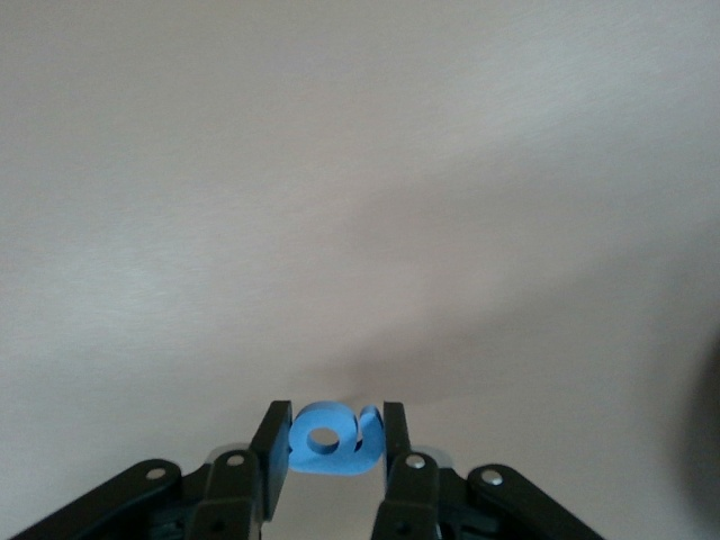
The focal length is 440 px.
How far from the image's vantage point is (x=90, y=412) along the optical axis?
0.201 m

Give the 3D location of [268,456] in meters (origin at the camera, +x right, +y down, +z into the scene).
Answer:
(-0.027, 0.052, 0.124)

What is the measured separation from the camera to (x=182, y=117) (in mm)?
188

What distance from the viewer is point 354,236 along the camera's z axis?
19.1cm

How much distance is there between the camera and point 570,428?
19.7cm

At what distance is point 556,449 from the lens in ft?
0.649

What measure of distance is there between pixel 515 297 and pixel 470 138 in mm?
72

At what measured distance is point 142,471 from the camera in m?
0.108

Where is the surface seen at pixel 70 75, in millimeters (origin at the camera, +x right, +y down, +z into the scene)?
(-127, -86, 187)

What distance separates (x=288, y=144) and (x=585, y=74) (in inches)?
5.08

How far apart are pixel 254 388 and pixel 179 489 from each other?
0.291 feet

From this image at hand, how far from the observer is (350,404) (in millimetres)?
198

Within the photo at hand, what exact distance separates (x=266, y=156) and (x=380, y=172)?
50 mm

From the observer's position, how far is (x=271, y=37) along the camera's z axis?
0.184 m

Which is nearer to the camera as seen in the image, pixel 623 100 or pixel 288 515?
pixel 623 100

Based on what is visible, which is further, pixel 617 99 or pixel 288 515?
pixel 288 515

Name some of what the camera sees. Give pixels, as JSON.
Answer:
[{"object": "small blue letter", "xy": [333, 435]}]
